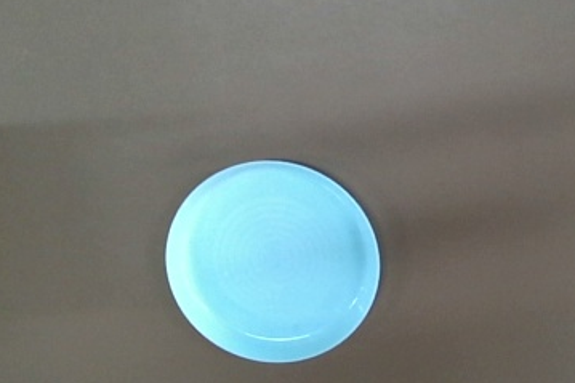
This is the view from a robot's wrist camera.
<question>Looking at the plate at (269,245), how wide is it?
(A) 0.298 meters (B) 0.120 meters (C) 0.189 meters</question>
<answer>(C)</answer>
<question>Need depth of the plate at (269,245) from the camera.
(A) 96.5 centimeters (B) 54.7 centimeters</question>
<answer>(B)</answer>
